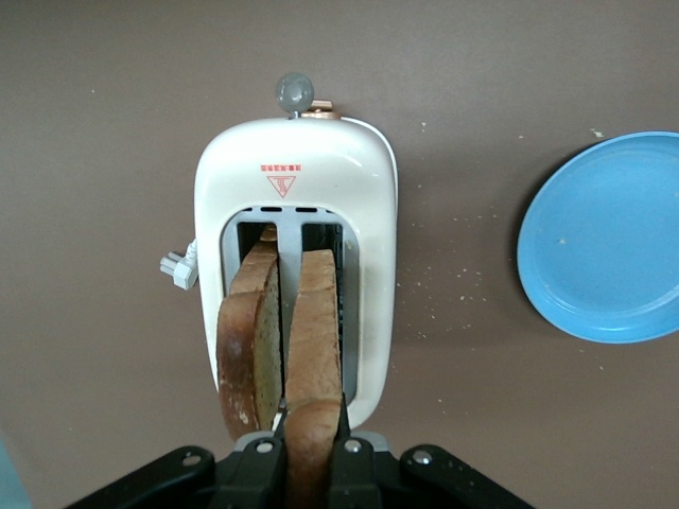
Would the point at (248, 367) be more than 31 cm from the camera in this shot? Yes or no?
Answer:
no
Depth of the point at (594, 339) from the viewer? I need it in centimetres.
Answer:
about 39.8 cm
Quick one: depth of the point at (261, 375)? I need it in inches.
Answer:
about 8.8 in
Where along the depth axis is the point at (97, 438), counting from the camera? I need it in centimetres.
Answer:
about 53.3 cm
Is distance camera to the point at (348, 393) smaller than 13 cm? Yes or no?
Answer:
no
